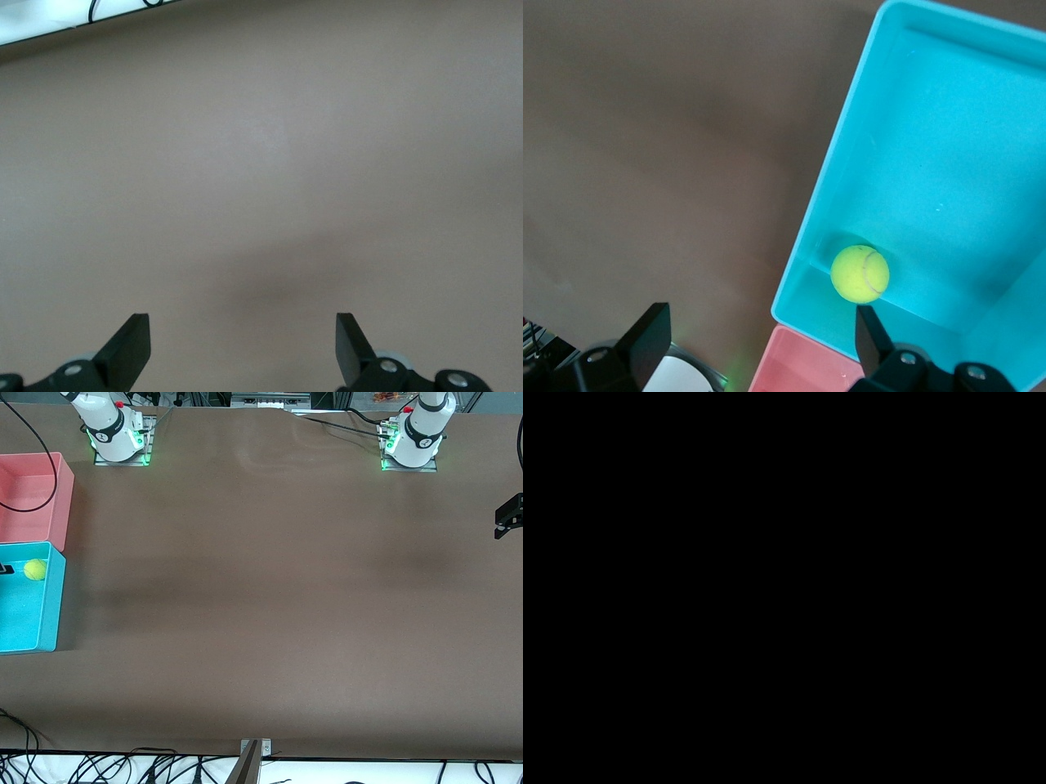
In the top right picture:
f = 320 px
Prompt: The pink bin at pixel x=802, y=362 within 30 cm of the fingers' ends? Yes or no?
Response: no

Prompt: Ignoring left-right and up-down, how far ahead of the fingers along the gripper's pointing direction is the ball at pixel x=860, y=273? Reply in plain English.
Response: The gripper's remaining advance to be level with the ball at pixel x=860, y=273 is 17.4 cm.

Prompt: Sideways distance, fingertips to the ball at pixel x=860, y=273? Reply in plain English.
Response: For the fingers to line up with the ball at pixel x=860, y=273, the hand should shift 9.3 cm to the right.

